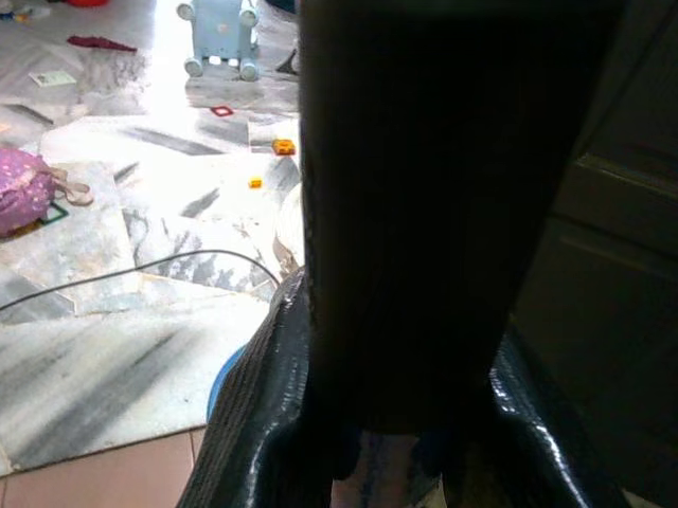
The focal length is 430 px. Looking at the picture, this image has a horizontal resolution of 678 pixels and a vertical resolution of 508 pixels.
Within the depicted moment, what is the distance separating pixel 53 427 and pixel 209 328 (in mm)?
327

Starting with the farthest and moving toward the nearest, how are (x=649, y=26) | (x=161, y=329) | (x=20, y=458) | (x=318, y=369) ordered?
1. (x=161, y=329)
2. (x=20, y=458)
3. (x=649, y=26)
4. (x=318, y=369)

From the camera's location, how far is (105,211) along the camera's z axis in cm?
118.9

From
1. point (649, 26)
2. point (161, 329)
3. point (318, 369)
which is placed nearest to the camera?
point (318, 369)

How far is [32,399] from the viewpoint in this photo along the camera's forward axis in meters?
0.806

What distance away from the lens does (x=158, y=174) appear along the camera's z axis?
1345 mm

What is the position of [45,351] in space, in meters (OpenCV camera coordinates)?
(-0.599, 0.204, 0.871)

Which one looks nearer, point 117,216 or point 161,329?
point 161,329

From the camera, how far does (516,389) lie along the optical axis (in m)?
0.061

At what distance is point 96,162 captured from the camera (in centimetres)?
133.9

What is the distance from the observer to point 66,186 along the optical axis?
47.21 inches

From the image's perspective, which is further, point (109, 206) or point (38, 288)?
point (109, 206)

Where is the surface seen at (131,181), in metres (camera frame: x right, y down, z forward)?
(-0.631, -0.211, 1.299)

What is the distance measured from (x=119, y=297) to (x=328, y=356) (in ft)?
3.482

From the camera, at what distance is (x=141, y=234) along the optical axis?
1.145 meters

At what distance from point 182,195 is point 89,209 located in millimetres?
248

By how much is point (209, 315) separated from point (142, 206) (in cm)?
44.5

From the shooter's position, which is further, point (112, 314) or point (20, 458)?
point (112, 314)

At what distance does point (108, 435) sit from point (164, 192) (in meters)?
0.725

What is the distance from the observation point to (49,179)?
44.24 inches

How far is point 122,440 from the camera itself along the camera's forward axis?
783 millimetres

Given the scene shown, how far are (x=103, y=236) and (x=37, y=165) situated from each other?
24.7cm

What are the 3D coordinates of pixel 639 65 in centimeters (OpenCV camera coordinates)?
(30.8, -19.3, 44.7)
